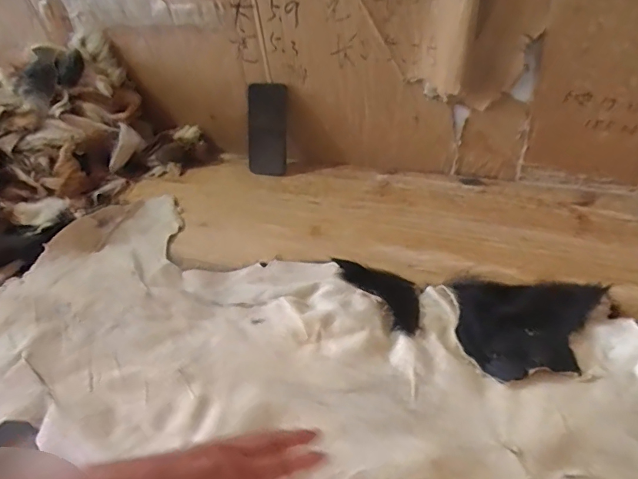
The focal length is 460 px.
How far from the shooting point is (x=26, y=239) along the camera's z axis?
2.280 ft

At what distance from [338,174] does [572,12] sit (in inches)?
16.57

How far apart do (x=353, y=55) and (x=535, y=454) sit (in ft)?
1.980

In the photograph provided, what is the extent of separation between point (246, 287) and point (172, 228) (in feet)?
0.690

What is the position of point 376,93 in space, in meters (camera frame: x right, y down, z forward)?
(0.095, -0.243, 0.762)

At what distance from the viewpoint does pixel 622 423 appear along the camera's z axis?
416 mm

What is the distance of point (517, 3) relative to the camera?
60.2 centimetres

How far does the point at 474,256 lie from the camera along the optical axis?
64.0cm

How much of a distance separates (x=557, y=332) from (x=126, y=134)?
32.31 inches

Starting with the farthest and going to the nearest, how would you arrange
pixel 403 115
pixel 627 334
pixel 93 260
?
pixel 403 115, pixel 93 260, pixel 627 334

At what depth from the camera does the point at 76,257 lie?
0.699 m

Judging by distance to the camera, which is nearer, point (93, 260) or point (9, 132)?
point (93, 260)

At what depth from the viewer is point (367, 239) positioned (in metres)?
0.683

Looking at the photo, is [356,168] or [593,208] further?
[356,168]

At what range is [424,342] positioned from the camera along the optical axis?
509mm

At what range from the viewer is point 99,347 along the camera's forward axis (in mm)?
552

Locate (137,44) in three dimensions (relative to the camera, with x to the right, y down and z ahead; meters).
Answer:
(-0.339, -0.365, 0.859)

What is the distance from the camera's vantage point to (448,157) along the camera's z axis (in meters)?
0.793

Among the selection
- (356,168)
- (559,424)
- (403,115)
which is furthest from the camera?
(356,168)

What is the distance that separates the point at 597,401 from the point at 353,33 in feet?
1.931

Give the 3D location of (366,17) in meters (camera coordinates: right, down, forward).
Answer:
(0.071, -0.335, 0.692)

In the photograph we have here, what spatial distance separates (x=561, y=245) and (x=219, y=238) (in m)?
0.502

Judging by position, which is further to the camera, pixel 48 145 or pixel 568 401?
pixel 48 145
